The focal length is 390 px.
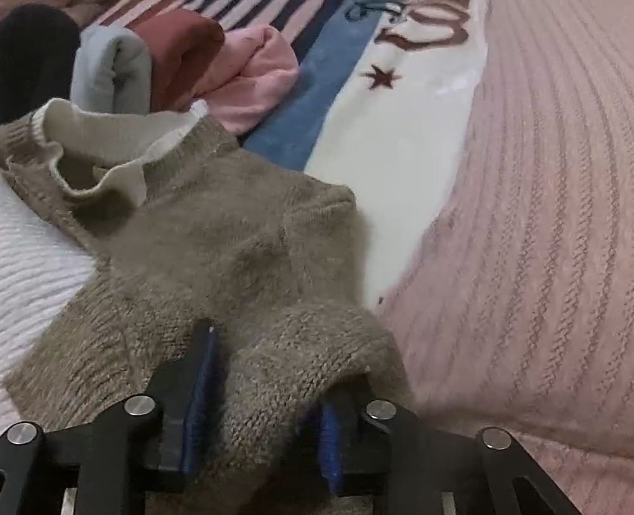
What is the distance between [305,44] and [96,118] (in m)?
0.250

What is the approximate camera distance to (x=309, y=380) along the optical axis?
9.7cm

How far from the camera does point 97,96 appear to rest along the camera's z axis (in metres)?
0.247

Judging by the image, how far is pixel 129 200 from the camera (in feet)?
0.807

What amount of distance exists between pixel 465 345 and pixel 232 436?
0.102 metres

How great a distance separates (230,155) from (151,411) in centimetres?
21.8

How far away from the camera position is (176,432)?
0.069m

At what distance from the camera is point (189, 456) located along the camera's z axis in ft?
0.218

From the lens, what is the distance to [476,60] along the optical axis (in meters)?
0.307

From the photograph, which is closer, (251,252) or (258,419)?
(258,419)

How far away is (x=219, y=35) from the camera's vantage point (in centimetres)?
28.6

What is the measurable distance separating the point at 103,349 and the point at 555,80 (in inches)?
10.20

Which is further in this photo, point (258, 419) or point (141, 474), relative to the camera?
point (258, 419)

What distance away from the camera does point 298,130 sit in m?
0.306

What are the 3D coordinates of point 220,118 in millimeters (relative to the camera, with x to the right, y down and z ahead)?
(-78, -115, 303)

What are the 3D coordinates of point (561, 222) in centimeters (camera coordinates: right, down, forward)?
(10.1, -1.2, 13.8)

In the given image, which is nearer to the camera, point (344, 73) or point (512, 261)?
point (512, 261)
